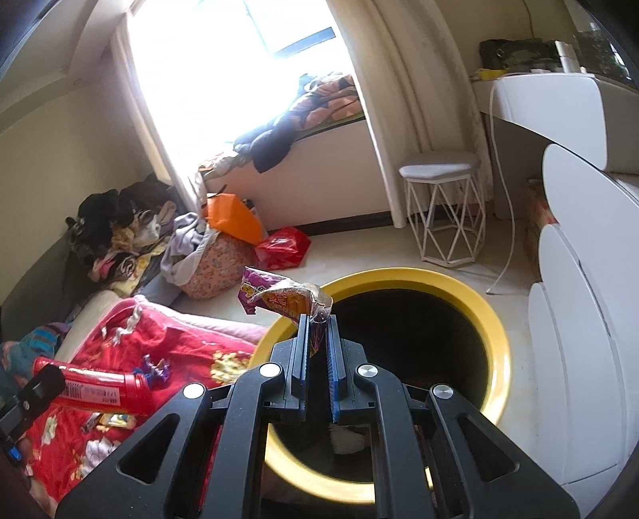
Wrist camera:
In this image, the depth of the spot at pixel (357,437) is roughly 31.6 centimeters.
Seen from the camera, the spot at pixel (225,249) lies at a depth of 145.6 centimeters.
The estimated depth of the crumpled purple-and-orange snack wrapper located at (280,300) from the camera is 14.0 centimeters.
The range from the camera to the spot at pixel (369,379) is 7.2 centimeters.
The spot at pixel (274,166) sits 143.9 centimeters from the camera.
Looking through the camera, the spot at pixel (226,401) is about 6.9 centimeters away.
